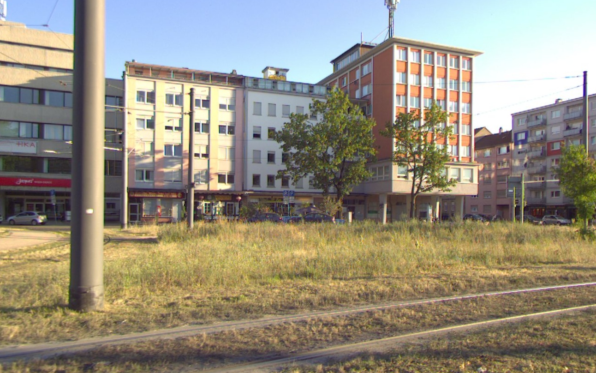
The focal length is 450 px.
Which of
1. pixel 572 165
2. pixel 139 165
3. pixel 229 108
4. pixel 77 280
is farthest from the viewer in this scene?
pixel 229 108

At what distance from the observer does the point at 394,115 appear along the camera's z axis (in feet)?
172

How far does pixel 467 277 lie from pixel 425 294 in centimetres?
230

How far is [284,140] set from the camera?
53.9 m

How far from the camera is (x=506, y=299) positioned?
294 inches

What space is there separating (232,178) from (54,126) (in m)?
22.5

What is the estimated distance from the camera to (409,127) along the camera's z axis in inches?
2134

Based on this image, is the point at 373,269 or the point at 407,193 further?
the point at 407,193

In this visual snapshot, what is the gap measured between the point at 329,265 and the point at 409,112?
51179 millimetres

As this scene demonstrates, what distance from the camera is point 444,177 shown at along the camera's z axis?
6055cm

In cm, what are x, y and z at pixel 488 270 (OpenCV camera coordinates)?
(439, 187, 1056)

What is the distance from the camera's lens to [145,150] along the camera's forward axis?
173 ft

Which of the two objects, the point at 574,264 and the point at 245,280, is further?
the point at 574,264

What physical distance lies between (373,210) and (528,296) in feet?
187

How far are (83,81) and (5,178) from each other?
54.7 m

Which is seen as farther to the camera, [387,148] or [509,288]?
[387,148]

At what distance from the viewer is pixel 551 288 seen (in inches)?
335

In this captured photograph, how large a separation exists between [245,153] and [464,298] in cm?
5093

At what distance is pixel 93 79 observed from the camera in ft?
20.5

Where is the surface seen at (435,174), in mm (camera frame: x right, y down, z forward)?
(15405, -1308, 51757)

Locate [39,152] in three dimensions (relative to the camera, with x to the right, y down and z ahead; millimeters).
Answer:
(-30739, -3876, 53161)

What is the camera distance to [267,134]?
205ft

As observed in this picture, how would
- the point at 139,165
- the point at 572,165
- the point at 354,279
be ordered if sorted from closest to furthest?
the point at 354,279 → the point at 572,165 → the point at 139,165
